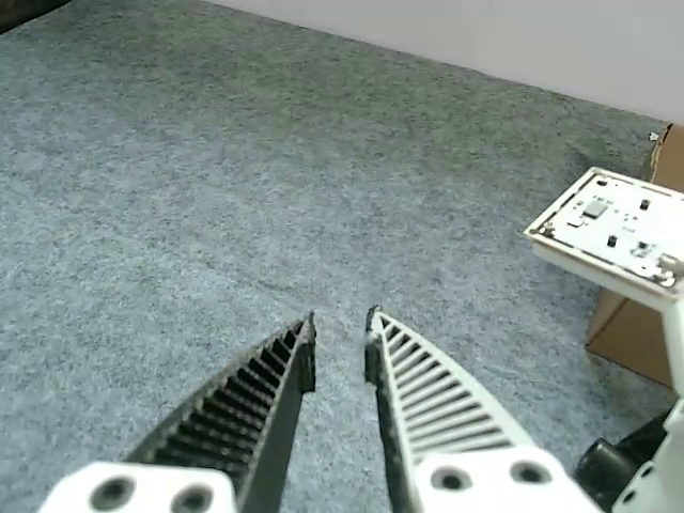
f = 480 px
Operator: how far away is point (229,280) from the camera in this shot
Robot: approximately 262 millimeters
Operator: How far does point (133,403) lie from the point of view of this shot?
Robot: approximately 214 millimeters
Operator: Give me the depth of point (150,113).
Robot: approximately 360 millimeters
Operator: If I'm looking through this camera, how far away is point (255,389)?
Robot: approximately 104 millimeters
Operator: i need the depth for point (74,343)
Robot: approximately 232 millimeters
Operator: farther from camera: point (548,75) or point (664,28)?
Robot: point (548,75)
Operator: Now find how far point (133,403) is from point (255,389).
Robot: approximately 138 millimeters
